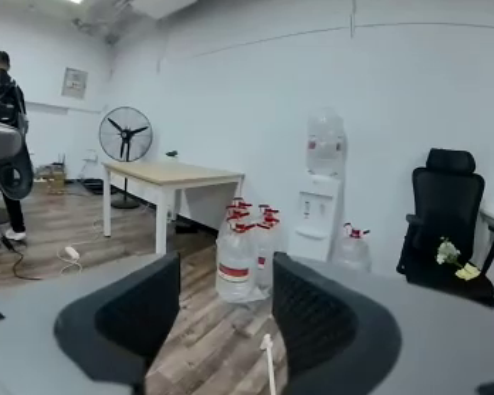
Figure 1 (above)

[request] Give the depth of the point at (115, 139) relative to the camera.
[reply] The distance from the camera to the point at (115, 139) is 2.52 metres.
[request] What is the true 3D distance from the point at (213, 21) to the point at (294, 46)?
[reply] Between the point at (213, 21) and the point at (294, 46), the distance is 1.19 metres.
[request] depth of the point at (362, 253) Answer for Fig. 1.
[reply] The camera sees the point at (362, 253) at a depth of 1.44 metres.
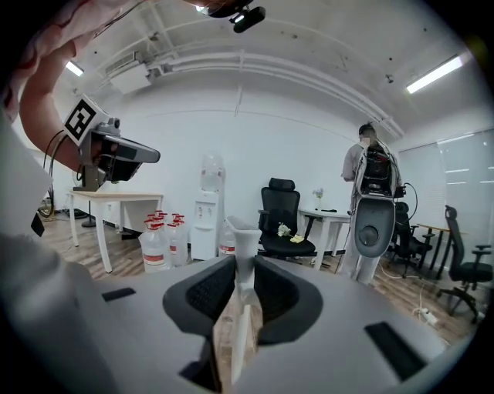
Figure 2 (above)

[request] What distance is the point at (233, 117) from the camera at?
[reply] Relative to the camera, the point at (233, 117) sits at a depth of 1.53 metres.
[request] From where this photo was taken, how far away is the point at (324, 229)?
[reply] The z-distance from the camera to the point at (324, 229) is 1.06 metres.
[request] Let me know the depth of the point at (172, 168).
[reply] The depth at the point at (172, 168) is 1.49 metres.
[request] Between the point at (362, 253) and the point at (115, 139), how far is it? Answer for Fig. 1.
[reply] The straight-line distance between the point at (115, 139) and the point at (362, 253) is 3.02 metres.
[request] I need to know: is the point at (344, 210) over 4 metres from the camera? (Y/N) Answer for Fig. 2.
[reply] N
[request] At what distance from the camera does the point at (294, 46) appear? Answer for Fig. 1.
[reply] By my estimate, the point at (294, 46) is 1.64 metres from the camera.
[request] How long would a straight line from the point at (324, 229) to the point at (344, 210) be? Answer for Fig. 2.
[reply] The real-world distance between the point at (324, 229) and the point at (344, 210) is approximately 1.05 metres.
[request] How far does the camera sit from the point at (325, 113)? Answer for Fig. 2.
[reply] The depth at the point at (325, 113) is 1.62 metres.
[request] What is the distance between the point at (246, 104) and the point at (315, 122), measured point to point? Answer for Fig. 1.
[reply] From the point at (246, 104) to the point at (315, 122) it is 0.81 metres.
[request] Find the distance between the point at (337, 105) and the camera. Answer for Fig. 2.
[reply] The camera is separated from the point at (337, 105) by 1.64 metres.
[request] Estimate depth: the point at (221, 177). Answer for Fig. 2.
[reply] The depth at the point at (221, 177) is 1.43 metres.
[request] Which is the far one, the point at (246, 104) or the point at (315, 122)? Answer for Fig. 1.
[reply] Between the point at (315, 122) and the point at (246, 104), the one that lies farther from the camera is the point at (246, 104).
